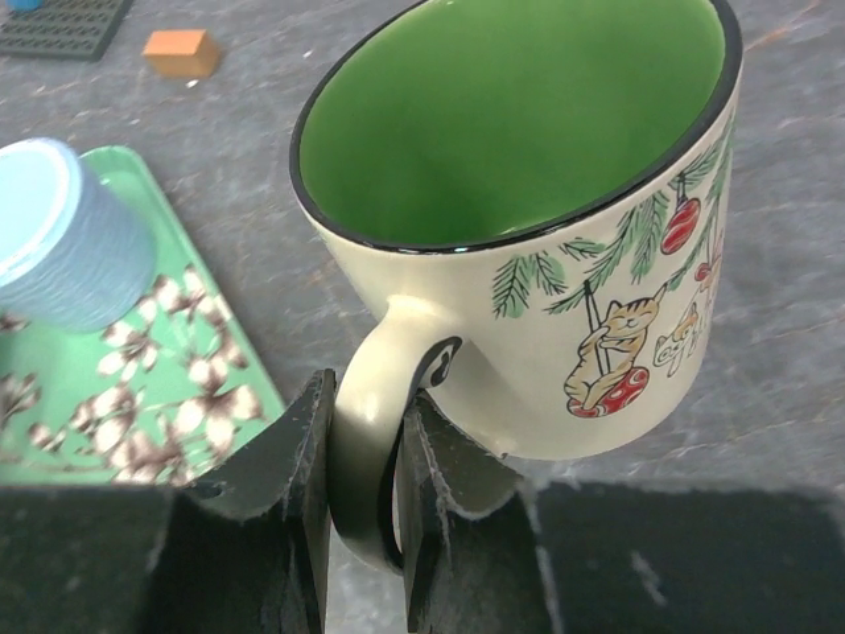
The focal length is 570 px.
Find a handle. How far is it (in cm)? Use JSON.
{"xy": [400, 363], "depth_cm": 11.5}
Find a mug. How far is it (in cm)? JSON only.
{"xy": [512, 132], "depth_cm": 17.7}
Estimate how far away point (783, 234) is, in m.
0.298
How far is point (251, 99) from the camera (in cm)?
43.1
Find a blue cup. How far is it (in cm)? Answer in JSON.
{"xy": [38, 241], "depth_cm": 30.4}
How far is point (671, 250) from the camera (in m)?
0.114
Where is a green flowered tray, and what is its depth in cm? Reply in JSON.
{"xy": [143, 396], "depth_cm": 35.2}
